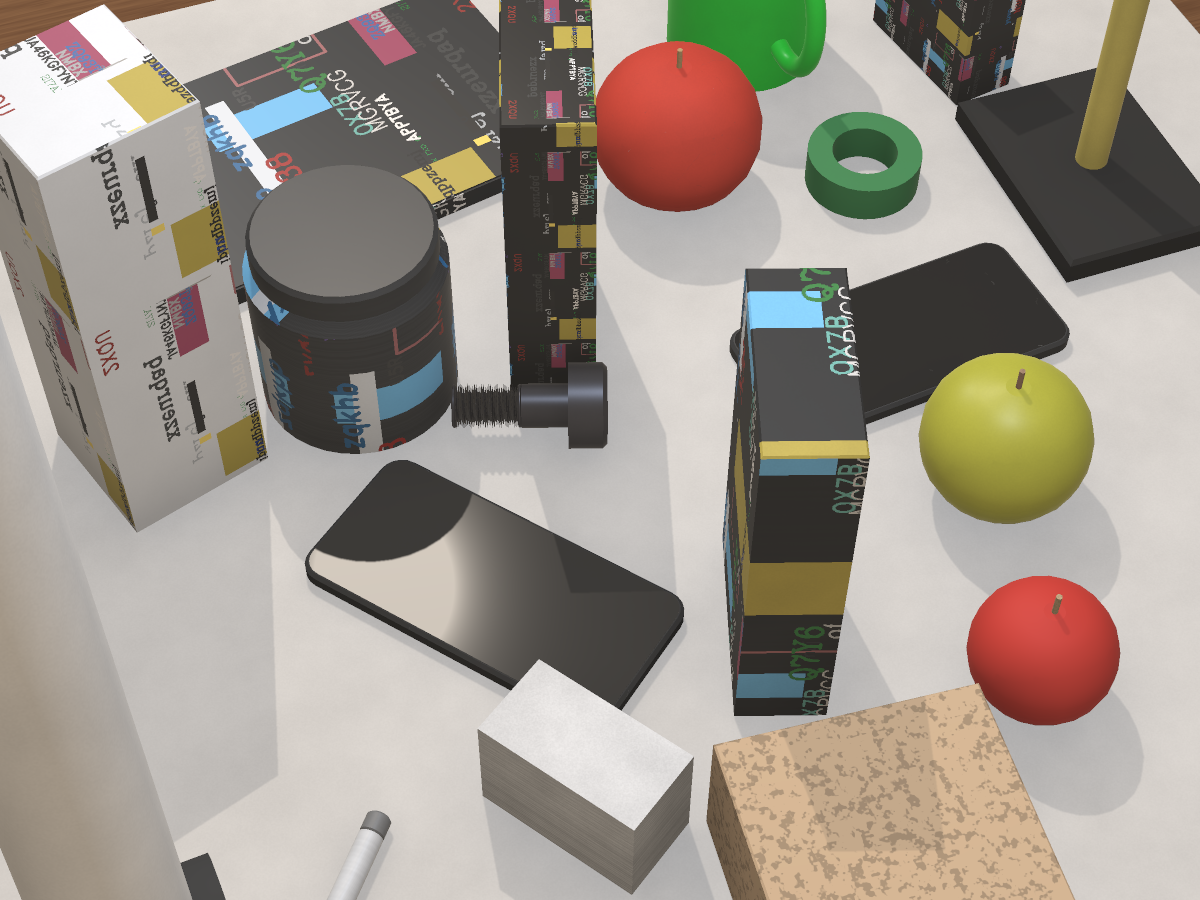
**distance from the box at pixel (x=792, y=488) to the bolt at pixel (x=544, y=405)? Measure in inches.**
~8.2 in

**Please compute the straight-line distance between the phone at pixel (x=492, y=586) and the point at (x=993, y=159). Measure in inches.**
~13.7 in

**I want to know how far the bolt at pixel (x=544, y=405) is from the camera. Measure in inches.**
~36.1 in

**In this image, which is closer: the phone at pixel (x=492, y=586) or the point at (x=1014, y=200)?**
The phone at pixel (x=492, y=586)

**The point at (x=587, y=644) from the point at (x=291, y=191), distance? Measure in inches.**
~9.0 in

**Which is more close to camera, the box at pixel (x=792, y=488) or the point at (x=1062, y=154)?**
The box at pixel (x=792, y=488)

